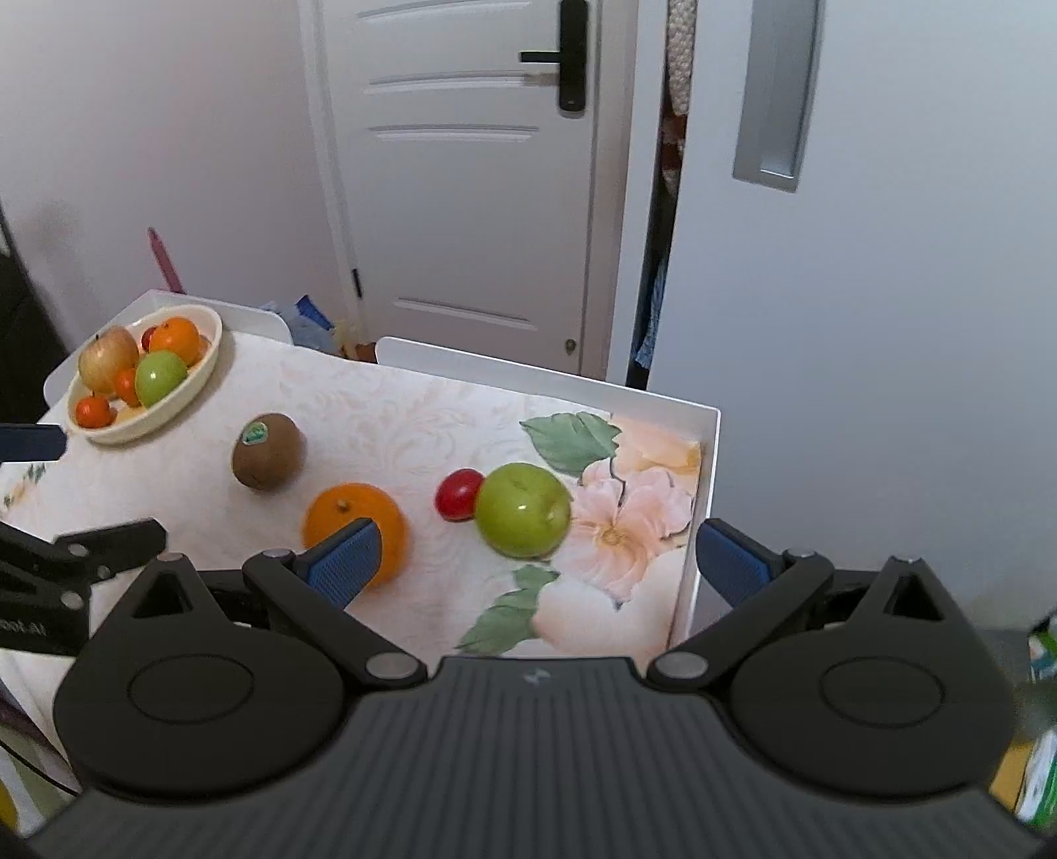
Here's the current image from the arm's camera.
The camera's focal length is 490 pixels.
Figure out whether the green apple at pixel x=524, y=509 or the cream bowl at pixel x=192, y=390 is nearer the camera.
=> The green apple.
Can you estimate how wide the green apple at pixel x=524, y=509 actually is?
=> 5.4cm.
